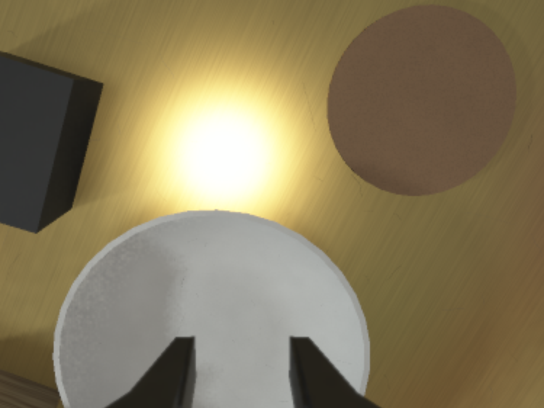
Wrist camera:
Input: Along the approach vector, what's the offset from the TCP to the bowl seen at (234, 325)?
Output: 13.7 cm
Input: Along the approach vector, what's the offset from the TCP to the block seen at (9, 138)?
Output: 9.3 cm
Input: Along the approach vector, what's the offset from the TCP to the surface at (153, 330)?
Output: 13.6 cm
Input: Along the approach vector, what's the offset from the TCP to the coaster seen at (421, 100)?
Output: 14.4 cm
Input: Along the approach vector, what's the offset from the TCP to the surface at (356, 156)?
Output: 14.2 cm
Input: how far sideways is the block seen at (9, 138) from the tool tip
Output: left by 9.6 cm
